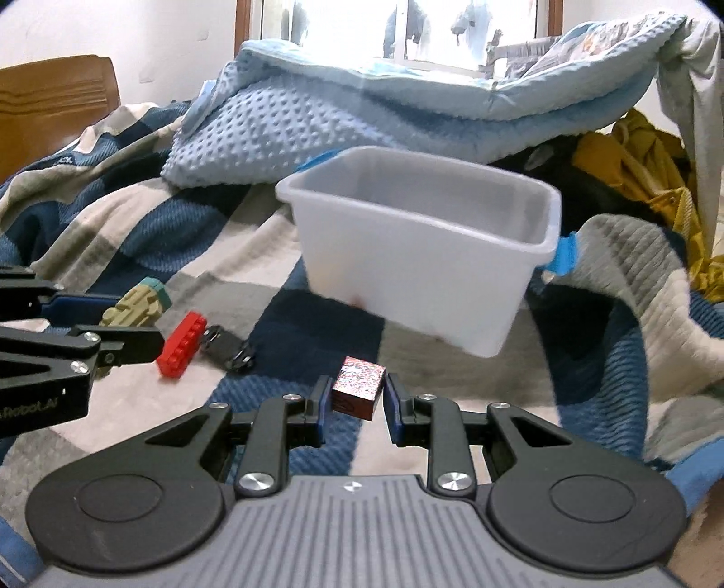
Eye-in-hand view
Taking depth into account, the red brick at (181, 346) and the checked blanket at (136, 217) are 11.8 inches apart.
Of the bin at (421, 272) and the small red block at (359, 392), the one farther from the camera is the bin.
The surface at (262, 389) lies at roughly 11.0 inches from the camera.
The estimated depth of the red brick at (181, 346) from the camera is 11.5 inches.
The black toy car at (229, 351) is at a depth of 11.8 inches.
